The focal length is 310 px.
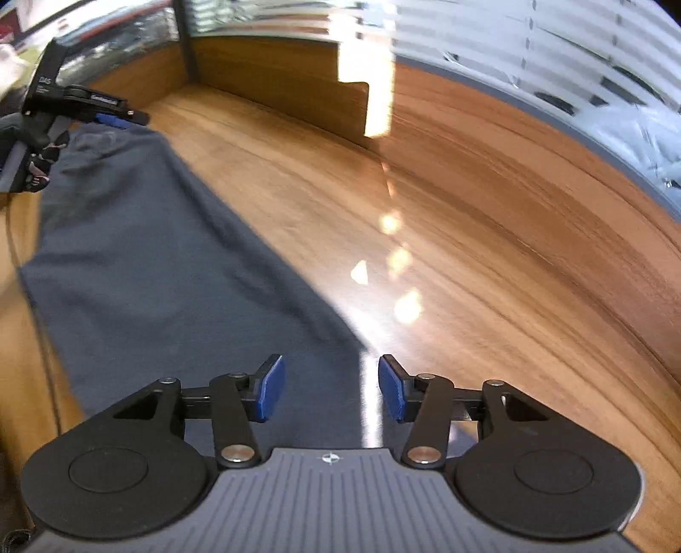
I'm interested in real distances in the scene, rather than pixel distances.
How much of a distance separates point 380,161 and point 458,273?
7.49 inches

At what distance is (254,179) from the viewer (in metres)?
0.395

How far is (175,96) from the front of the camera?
2.070ft

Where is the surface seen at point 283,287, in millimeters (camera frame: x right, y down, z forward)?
(-41, 7, 264)

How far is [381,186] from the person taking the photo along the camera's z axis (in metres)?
0.371

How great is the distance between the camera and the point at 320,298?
257 millimetres

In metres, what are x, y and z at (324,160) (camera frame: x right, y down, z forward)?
(-0.009, -0.163, 0.407)

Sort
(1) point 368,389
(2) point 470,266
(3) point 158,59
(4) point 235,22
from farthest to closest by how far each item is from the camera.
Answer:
(3) point 158,59
(4) point 235,22
(2) point 470,266
(1) point 368,389

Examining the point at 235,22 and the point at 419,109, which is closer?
the point at 419,109

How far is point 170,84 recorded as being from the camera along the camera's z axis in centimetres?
59.3

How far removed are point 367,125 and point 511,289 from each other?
0.265 metres

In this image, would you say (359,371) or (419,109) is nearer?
(359,371)

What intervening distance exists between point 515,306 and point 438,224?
12.4 cm

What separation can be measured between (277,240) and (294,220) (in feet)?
0.114

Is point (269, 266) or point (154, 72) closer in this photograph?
point (269, 266)

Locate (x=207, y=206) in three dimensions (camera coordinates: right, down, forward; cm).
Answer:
(-13.6, -8.1, 31.8)

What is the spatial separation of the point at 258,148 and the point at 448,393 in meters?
0.453

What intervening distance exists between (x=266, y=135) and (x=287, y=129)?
1.42 inches

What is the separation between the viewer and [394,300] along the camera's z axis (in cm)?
28.1

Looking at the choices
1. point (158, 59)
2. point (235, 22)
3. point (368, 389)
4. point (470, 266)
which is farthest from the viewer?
point (158, 59)

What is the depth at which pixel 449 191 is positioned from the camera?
1.118 ft

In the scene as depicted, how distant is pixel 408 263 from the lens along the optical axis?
0.304 meters

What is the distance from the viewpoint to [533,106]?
0.207 m
